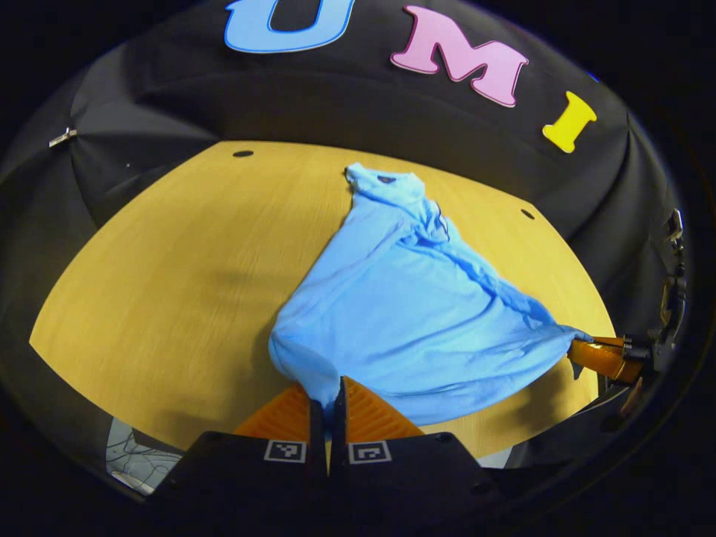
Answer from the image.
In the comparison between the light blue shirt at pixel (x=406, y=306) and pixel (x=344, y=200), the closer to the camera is the light blue shirt at pixel (x=406, y=306).
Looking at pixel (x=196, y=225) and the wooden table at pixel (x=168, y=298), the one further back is pixel (x=196, y=225).
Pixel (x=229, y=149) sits 494mm from the camera.
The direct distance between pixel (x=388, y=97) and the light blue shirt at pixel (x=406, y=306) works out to 541mm.
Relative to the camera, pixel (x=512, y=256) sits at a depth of 387mm.
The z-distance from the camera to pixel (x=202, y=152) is 469mm.
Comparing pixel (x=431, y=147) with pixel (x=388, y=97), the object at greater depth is pixel (x=431, y=147).
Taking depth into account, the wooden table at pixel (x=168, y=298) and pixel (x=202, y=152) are 532mm apart.
